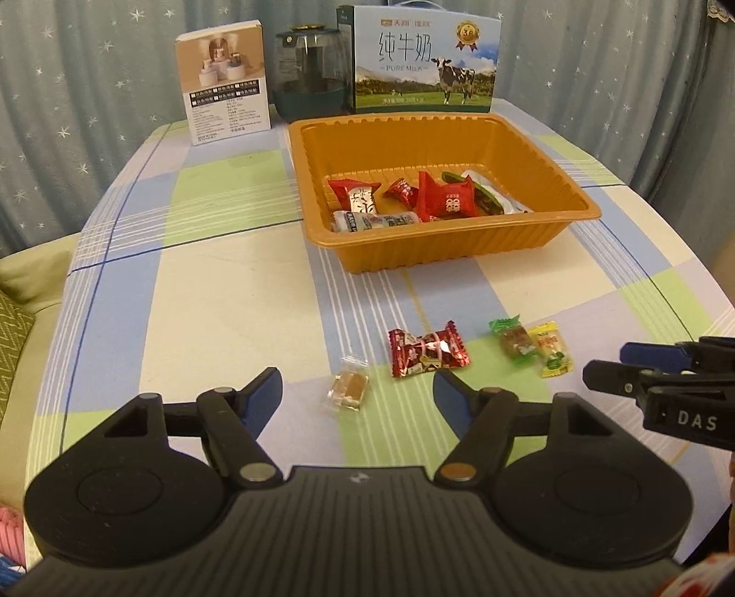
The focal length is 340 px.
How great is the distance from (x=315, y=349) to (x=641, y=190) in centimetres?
154.0

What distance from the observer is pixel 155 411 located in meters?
0.08

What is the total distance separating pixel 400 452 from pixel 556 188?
29.8 centimetres

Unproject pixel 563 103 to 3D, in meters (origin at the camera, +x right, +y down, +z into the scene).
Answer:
(0.664, -0.603, 0.838)

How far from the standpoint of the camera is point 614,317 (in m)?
0.26

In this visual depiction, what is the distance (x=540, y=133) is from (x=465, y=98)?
0.521ft

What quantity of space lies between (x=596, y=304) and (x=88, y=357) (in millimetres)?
461

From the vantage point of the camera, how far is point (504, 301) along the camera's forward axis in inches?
10.66

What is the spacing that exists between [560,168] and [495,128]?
0.11m

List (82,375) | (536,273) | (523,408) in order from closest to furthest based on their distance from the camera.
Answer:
(523,408)
(82,375)
(536,273)

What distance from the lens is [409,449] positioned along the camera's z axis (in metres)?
0.19

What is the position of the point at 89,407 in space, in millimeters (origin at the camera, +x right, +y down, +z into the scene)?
(-208, 91, 193)

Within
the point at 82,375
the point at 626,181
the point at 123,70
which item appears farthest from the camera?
the point at 626,181

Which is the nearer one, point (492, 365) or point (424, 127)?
point (492, 365)

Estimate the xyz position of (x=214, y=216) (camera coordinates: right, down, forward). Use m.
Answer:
(-0.156, -0.080, 0.343)

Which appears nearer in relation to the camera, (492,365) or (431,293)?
(492,365)

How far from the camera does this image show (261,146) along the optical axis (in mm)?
456

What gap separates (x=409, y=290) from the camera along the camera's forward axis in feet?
0.91

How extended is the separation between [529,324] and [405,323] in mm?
104

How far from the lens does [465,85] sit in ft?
1.71

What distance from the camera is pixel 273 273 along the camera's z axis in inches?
11.38

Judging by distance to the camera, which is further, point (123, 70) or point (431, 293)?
point (123, 70)

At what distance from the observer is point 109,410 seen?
0.637 ft
